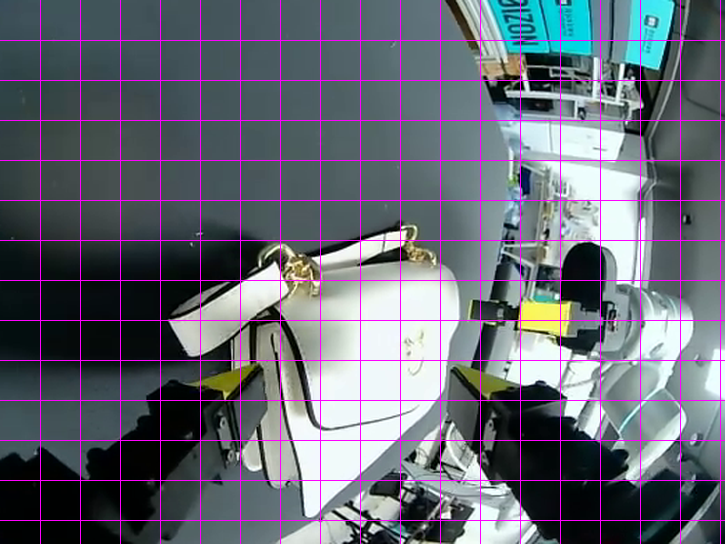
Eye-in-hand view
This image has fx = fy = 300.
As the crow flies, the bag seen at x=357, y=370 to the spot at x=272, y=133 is 13.3 centimetres.
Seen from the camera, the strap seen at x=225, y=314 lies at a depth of 10.6 centimetres.
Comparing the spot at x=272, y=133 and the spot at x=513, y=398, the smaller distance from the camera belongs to the spot at x=513, y=398.
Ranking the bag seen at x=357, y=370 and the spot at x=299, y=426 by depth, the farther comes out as the bag seen at x=357, y=370.
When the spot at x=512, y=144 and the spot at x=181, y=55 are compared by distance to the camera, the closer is the spot at x=181, y=55.
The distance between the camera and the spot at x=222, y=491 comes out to 14.8 centimetres.
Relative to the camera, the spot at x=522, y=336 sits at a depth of 390.3 centimetres.
